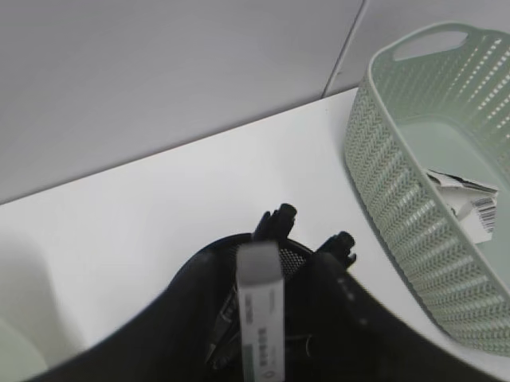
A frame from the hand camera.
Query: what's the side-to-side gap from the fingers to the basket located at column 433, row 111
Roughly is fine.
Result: 16 cm to the right.
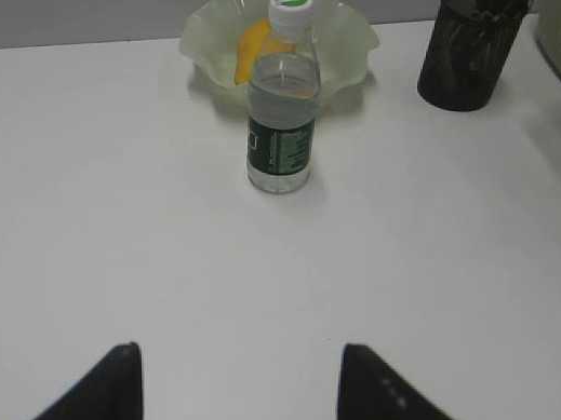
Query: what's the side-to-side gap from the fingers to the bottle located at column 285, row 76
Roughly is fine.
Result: 4 cm to the right.
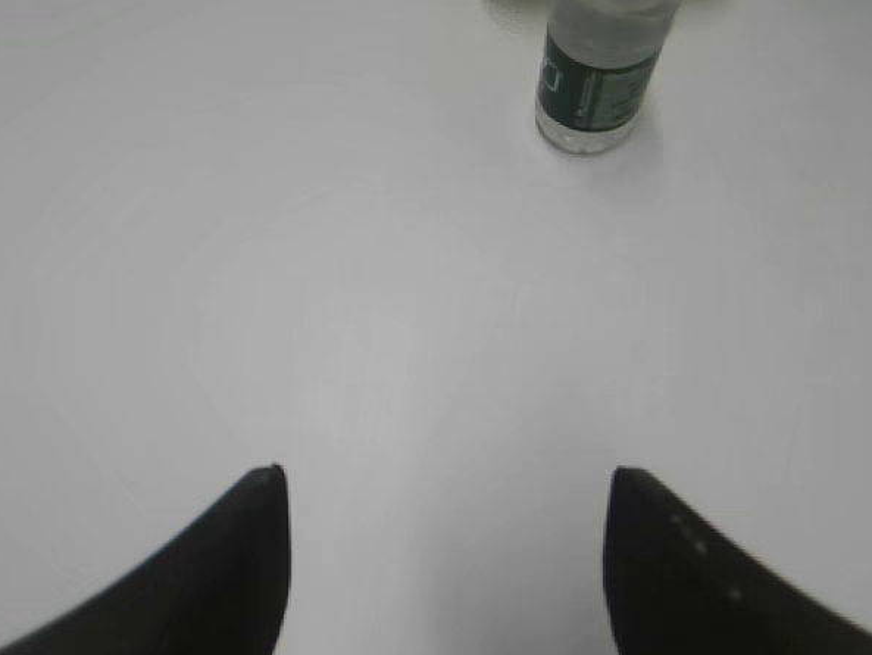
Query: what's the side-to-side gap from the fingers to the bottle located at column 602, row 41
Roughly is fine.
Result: 8 cm to the right.
